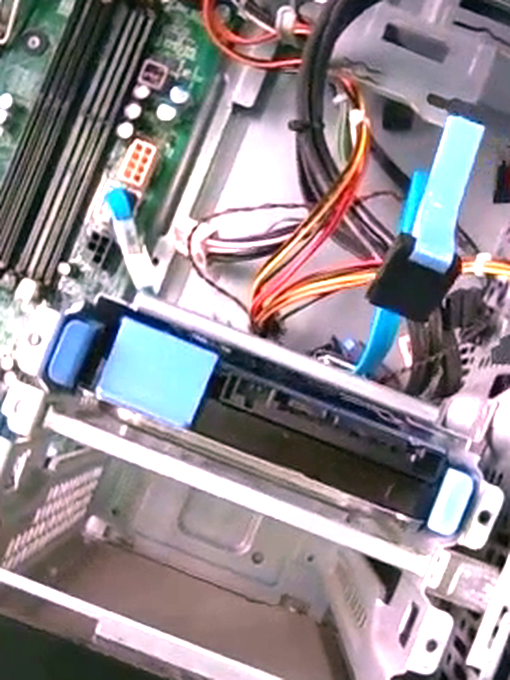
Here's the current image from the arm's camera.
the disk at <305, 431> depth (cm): 19
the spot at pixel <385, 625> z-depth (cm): 21
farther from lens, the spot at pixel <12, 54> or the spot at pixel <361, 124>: spot at pixel <12, 54>
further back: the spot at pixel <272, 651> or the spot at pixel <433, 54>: spot at pixel <433, 54>
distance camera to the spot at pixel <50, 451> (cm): 22
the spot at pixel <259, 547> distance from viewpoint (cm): 33
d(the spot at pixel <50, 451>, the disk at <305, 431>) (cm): 8
